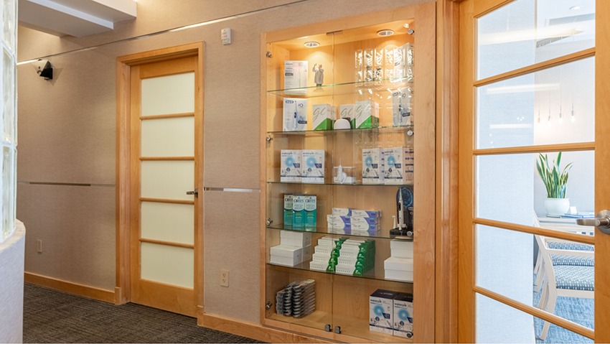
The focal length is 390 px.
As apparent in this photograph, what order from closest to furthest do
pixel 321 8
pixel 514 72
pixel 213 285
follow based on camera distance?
pixel 514 72
pixel 321 8
pixel 213 285

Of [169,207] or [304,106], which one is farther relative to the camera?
[169,207]

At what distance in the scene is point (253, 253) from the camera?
2.93 meters

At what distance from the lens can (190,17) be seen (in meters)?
3.20

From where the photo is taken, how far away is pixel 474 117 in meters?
2.18

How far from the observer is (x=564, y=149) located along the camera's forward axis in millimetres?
1715

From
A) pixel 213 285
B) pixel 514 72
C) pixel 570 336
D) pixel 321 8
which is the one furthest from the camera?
pixel 213 285

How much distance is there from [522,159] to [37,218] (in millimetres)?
4616

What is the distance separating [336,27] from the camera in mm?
2561

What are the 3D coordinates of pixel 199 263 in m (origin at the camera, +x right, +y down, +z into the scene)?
(-0.84, 0.73, 3.16)

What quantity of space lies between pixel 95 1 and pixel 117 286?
247 centimetres

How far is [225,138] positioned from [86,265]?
2.09 metres

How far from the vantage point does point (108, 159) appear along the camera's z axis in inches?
146

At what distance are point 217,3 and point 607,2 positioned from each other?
2514 millimetres

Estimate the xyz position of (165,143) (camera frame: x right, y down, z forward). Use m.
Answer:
(-1.27, -0.25, 3.57)

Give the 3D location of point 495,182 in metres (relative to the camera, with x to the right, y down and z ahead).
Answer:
(1.01, 0.05, 2.08)

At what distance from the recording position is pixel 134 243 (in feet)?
12.1

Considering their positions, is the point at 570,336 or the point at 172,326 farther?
the point at 172,326

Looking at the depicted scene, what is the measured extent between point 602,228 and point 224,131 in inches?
94.4

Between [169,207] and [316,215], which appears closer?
[316,215]

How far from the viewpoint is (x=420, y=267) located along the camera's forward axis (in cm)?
230

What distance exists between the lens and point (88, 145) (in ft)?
12.6

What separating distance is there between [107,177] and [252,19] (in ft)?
6.72
